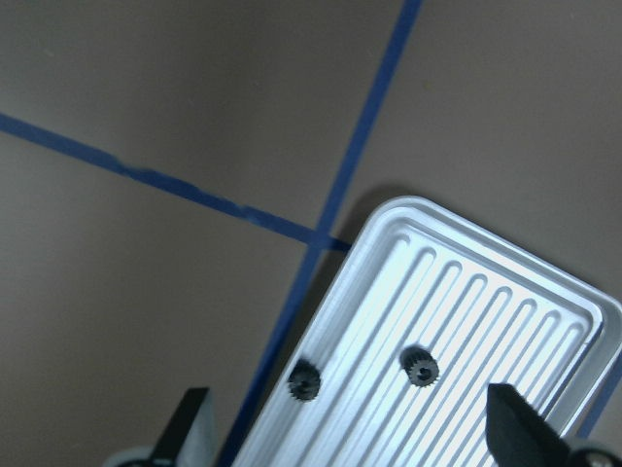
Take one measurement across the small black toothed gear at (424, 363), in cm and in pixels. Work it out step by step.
Physical span ≈ 2.0 cm
Edge pixels: (406, 373), (434, 359)
Apparent span = √((434 − 406)² + (373 − 359)²) = 31 px
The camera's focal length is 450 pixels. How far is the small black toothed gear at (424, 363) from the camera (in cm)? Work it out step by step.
Distance from the camera = focal length × physical span ÷ apparent span = 450 × 2.0 ÷ 31 = 29.0 cm
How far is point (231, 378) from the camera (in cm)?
30.5
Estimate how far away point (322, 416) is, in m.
0.31
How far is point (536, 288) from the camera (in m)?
0.30
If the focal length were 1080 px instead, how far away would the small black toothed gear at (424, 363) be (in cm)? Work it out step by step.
Distance from the camera = focal length × physical span ÷ apparent span = 1080 × 2.0 ÷ 31 = 69.7 cm
